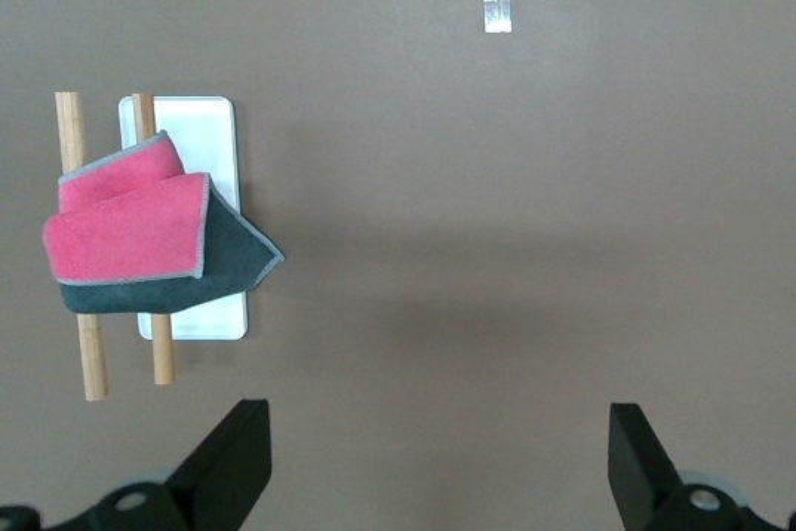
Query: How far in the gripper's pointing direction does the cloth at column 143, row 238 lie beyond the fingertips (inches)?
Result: 11
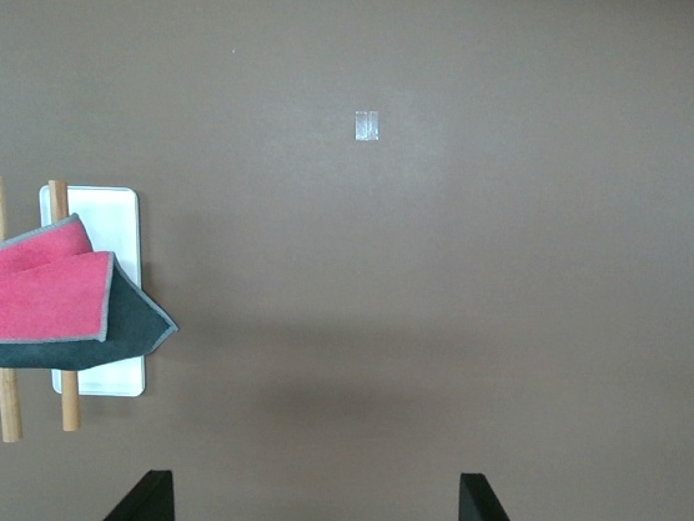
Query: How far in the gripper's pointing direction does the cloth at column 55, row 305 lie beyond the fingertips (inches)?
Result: 11
